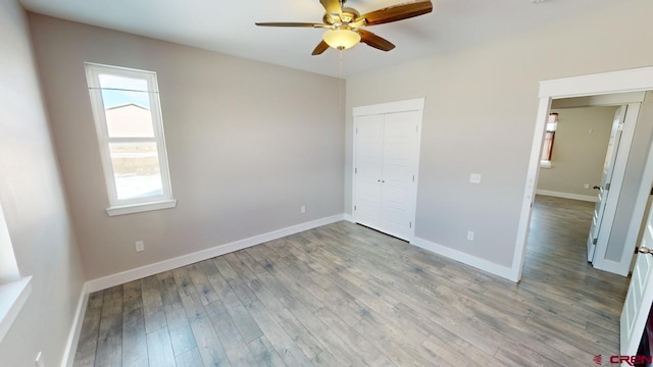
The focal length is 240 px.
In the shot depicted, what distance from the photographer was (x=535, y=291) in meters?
2.48

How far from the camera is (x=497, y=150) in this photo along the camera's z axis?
2672mm

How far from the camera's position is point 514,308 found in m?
2.23

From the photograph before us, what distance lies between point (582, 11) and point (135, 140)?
4.36m

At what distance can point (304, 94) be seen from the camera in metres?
3.81

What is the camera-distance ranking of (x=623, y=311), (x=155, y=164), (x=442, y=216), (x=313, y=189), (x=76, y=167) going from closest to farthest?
1. (x=623, y=311)
2. (x=76, y=167)
3. (x=155, y=164)
4. (x=442, y=216)
5. (x=313, y=189)

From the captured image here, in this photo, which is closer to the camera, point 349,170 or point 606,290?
point 606,290

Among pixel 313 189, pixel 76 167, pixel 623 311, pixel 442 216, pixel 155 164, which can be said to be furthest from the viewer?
pixel 313 189

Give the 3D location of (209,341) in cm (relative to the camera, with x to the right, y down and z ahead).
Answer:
(-92, 125, 189)

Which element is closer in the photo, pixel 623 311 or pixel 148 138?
pixel 623 311

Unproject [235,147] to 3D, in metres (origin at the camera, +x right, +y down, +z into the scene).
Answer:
(-1.24, -0.49, 3.24)

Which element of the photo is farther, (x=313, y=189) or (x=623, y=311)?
(x=313, y=189)

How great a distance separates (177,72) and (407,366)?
3546mm

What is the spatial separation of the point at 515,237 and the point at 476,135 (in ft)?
3.99

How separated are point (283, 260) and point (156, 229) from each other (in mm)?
1528

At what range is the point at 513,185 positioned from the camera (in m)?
2.59

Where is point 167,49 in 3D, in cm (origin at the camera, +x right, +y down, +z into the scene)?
(-174, -148, 263)

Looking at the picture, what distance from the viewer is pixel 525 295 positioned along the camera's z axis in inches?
95.3

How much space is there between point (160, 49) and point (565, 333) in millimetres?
4628

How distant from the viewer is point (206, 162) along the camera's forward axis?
3.03 m

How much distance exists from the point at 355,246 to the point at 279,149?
187 centimetres

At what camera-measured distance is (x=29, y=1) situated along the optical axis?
1.82 metres

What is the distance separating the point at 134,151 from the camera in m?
2.61
